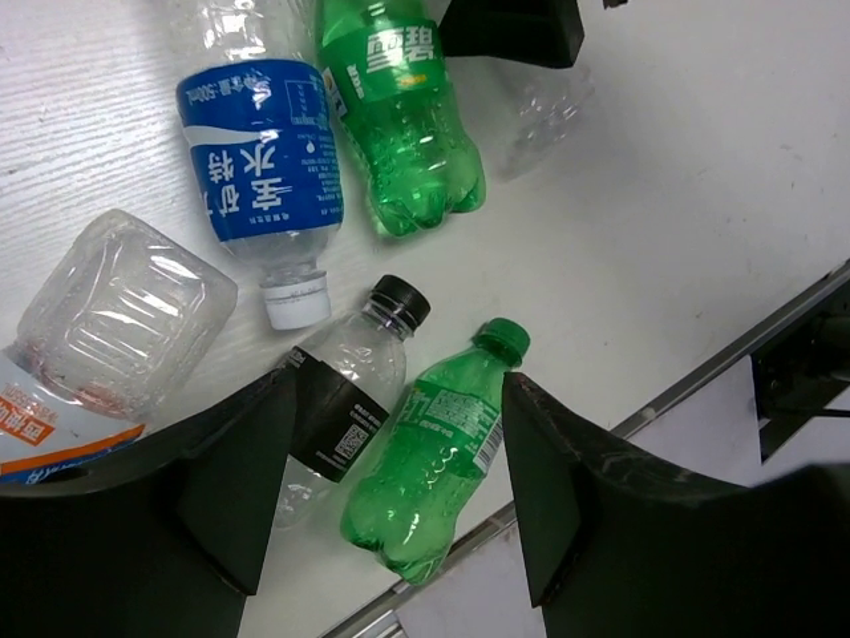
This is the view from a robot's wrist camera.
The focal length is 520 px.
Q: Cropping away the upper part of the picture bit by bit, which of the blue-labelled bottle seen at x=253, y=103 or the green plastic bottle seen at x=403, y=511 is the last to remain?
A: the green plastic bottle
Q: From the camera's view, the space between the green plastic bottle seen at x=403, y=511 and the blue-labelled bottle seen at x=253, y=103 lies on which side of the green plastic bottle seen at x=403, y=511, right or left?
A: left
Q: Which horizontal direction in the camera image points from the green plastic bottle seen at x=403, y=511 toward the blue-labelled bottle seen at x=253, y=103: left or right?
A: left
